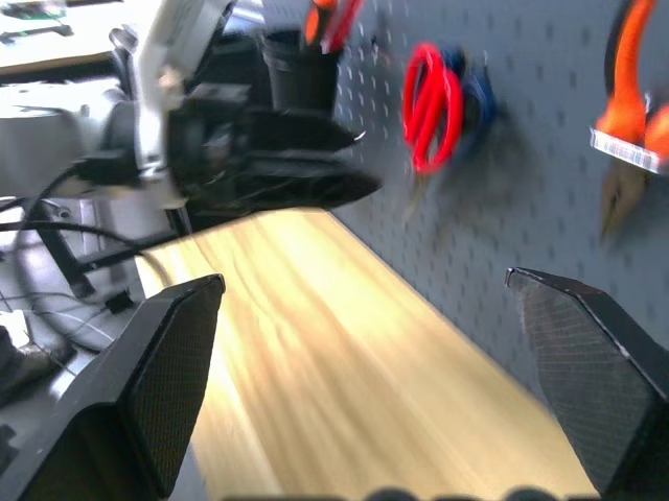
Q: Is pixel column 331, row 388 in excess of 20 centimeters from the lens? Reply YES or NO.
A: YES
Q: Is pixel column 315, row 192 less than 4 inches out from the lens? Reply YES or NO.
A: NO
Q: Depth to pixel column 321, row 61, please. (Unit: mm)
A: I'd estimate 387 millimeters.
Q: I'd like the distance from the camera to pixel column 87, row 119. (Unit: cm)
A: The camera is 20.3 centimeters from pixel column 87, row 119.
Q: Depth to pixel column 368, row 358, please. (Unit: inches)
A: Somewhere near 16.3 inches.
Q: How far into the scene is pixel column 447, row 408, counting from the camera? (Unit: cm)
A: Somewhere near 36.6 centimeters.
